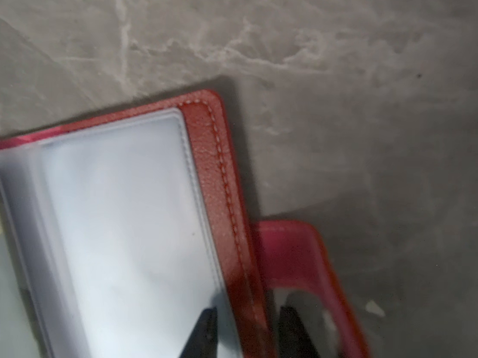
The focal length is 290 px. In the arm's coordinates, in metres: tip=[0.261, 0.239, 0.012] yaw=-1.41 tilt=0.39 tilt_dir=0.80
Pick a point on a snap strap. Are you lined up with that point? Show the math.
Snap strap: pixel (306, 265)
Spot straight below the gripper: (244, 320)
Error right in the picture ~ 0.020 m
Error up in the picture ~ 0.019 m
Picture right, in the arm's axes = (cos(yaw), sin(yaw)) = (cos(-1.41), sin(-1.41)) = (0.160, -0.987)
Picture up, in the arm's axes = (-sin(yaw), cos(yaw)) = (0.987, 0.160)
Move = error right * picture right + error up * picture up = 0.020 * (0.160, -0.987) + 0.019 * (0.987, 0.160) = (0.022, -0.017) m
Goal = tip + move = (0.261, 0.239) + (0.022, -0.017) = (0.283, 0.222) m
Distance to move = sqrt(0.022**2 + (-0.017)**2) = 0.028 m
Lined up (within 0.02 m)? 0.028 >= 0.02, so no
